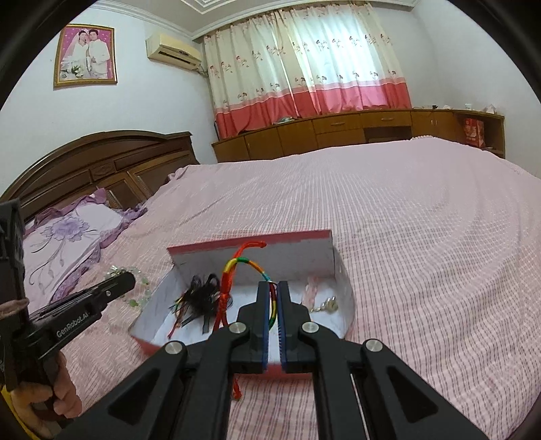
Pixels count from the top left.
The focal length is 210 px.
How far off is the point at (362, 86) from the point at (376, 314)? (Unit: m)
2.63 meters
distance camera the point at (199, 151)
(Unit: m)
1.92 meters
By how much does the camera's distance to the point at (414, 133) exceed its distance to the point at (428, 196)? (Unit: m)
1.23 meters
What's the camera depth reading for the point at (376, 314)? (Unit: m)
0.21 meters
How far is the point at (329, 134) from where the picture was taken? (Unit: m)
1.89 meters
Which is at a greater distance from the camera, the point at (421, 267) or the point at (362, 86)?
the point at (362, 86)
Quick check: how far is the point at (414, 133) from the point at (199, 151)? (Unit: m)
2.29 meters
